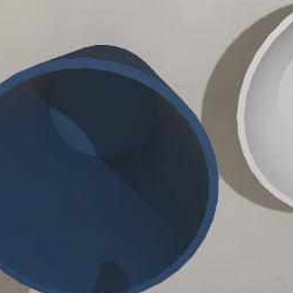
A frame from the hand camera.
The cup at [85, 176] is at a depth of 245 millimetres.
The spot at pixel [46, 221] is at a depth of 205 millimetres.
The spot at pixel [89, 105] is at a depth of 256 millimetres.
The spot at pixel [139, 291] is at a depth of 177 millimetres.
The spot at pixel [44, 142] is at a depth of 241 millimetres.
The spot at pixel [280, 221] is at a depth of 285 millimetres.
